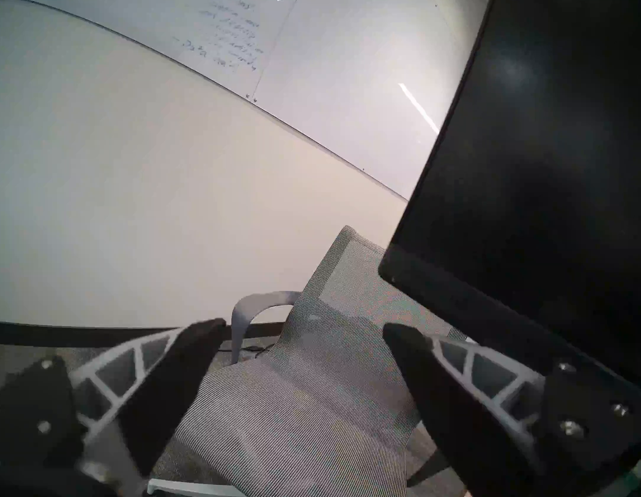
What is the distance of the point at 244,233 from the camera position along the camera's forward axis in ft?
4.727

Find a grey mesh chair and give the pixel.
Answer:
(301, 385)

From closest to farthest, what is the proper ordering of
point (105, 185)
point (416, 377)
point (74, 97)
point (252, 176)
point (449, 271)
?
1. point (416, 377)
2. point (449, 271)
3. point (74, 97)
4. point (105, 185)
5. point (252, 176)

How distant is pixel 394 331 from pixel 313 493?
0.579 metres

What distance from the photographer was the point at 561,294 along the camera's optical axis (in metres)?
0.082

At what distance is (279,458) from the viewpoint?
1.766 ft

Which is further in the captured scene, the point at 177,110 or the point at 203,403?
the point at 177,110

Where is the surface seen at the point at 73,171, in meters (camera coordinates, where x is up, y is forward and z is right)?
(0.268, 0.853, -0.856)

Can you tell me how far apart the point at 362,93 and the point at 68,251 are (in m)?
1.601

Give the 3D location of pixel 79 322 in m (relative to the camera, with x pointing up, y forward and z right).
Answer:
(-0.317, 1.058, -1.026)

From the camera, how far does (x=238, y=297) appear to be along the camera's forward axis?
1.591 meters

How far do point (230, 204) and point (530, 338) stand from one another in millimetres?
1345

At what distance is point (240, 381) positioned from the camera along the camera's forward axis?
2.310 ft

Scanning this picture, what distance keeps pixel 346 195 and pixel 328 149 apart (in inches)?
13.86

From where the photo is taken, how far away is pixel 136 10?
0.756 m

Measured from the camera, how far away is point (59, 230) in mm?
890

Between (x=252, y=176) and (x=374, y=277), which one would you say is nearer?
(x=374, y=277)

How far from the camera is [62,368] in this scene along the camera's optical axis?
0.193 feet
